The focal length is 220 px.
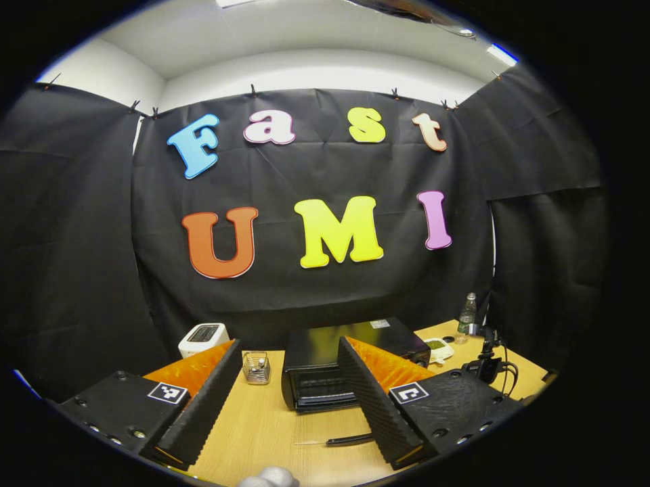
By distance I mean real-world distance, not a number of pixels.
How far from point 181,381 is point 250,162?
0.893 meters

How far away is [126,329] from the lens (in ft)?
1.610

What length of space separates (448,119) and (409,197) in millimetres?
708

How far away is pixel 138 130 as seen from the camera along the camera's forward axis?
62.7 centimetres

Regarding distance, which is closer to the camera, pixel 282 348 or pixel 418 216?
pixel 282 348

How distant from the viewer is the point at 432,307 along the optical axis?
2.968ft

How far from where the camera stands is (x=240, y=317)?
74.8 cm

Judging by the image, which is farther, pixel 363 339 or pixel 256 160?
pixel 256 160

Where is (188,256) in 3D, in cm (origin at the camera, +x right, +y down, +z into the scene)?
(-53.6, 5.5, 73.0)

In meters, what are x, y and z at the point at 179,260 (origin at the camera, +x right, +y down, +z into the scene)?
(-0.570, 0.077, 0.708)

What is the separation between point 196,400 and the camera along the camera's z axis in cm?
5.5

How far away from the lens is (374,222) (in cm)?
87.7

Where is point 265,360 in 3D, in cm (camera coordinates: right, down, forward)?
(-17.9, 42.7, 57.9)

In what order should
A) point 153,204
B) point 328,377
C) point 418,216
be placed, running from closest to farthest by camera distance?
point 328,377, point 153,204, point 418,216

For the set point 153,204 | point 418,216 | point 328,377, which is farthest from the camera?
point 418,216

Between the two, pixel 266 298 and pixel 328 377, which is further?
pixel 266 298

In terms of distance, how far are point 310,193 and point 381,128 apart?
1.786ft

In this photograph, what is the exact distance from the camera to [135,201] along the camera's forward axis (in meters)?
0.629

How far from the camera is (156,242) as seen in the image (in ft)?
2.193

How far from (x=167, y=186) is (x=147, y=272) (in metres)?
0.429

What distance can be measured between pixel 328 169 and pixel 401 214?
376mm

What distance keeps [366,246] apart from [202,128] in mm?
965

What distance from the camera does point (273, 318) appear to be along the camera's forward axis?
0.772 meters
